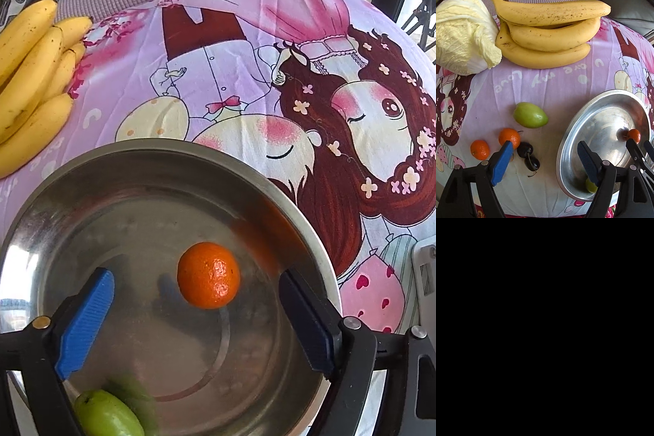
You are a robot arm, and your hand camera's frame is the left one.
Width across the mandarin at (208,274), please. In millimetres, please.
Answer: About 34 millimetres, judging by the image.
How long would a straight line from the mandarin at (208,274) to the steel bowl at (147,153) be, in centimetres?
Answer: They're about 8.2 centimetres apart.
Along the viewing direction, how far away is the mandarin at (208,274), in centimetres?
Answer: I'd estimate 12.5 centimetres.
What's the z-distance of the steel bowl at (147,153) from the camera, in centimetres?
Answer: Around 15.6 centimetres.
